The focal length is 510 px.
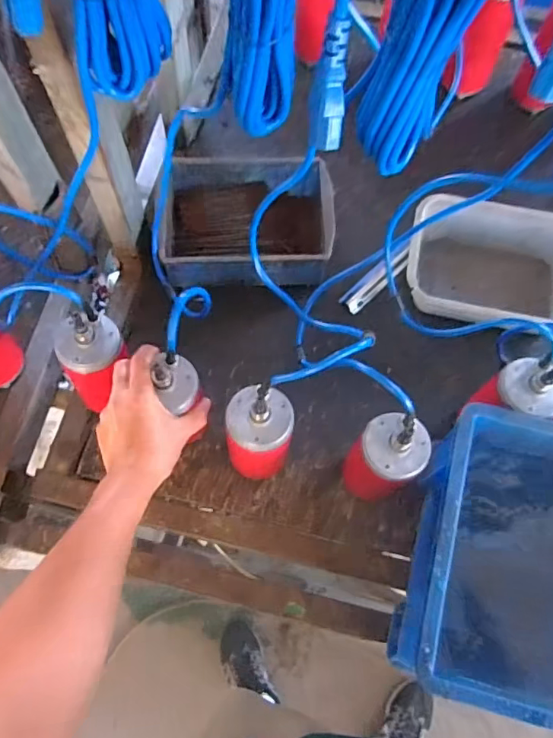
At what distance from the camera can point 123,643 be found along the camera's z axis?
46.94 inches

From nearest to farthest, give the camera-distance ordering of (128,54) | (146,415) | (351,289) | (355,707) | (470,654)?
(128,54) → (146,415) → (470,654) → (351,289) → (355,707)

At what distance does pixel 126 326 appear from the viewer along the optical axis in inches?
29.99

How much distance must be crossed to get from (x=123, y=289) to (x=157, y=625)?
0.896m

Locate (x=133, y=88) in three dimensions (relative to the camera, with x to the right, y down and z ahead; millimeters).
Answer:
(-118, -224, 446)

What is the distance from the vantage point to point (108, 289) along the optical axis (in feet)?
2.638

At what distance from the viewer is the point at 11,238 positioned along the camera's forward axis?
78.6 cm

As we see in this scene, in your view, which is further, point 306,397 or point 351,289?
point 351,289

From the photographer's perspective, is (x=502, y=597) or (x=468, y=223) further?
(x=468, y=223)

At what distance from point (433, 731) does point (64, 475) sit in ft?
3.569

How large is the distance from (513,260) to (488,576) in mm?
469

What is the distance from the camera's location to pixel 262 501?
0.647 meters

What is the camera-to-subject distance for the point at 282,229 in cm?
80.6

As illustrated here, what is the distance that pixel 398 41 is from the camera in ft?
1.227

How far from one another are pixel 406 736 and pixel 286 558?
835mm

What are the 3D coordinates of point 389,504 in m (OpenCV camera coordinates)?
(0.146, 0.179, 0.649)

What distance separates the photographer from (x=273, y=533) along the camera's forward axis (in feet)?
2.063

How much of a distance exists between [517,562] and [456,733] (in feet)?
2.666

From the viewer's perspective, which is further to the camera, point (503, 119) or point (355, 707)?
point (355, 707)

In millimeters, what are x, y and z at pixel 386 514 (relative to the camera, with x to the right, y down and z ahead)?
(141, 191, 646)

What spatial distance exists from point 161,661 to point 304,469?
85.7cm

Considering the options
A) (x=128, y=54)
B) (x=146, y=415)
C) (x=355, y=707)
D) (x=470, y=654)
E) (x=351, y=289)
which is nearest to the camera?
(x=128, y=54)

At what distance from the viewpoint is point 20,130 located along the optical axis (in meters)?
0.576
